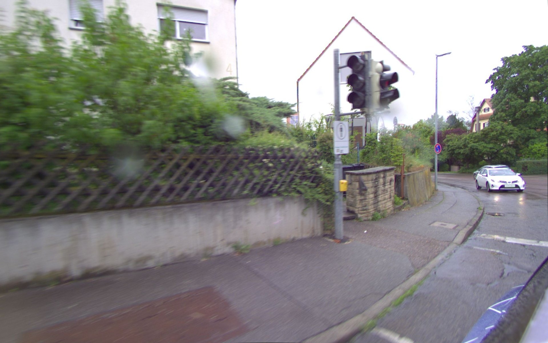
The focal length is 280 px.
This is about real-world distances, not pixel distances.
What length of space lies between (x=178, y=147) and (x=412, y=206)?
822 centimetres

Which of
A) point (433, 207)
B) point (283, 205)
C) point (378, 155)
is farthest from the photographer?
point (378, 155)

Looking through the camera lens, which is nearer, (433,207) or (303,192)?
(303,192)

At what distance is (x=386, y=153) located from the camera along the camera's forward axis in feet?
37.6

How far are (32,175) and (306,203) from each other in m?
4.05

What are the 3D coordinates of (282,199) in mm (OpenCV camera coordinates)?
(209, 520, 4826)

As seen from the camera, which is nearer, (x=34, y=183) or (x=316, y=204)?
(x=34, y=183)

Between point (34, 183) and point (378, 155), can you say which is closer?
point (34, 183)

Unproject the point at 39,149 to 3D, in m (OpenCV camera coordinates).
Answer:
(-2.50, -0.19, 3.07)

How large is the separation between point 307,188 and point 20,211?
3.92 meters

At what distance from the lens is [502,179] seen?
17312 millimetres

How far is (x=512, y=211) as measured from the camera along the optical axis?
10.1 metres

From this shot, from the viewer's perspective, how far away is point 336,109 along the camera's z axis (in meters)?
5.36

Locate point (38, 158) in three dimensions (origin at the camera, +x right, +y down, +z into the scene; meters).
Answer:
(-2.48, -0.10, 3.03)

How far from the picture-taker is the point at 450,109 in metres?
74.5

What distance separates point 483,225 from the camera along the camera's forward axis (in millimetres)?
7623

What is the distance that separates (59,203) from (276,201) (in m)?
2.97

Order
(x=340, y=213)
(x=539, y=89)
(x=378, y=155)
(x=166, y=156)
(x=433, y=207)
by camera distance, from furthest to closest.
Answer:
(x=539, y=89) > (x=378, y=155) > (x=433, y=207) > (x=340, y=213) > (x=166, y=156)

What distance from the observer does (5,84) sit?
308 centimetres

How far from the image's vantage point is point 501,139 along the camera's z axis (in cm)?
3479

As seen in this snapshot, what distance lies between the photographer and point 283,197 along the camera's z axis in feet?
16.1

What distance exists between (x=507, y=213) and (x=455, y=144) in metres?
36.9

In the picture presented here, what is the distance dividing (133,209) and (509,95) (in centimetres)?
4686
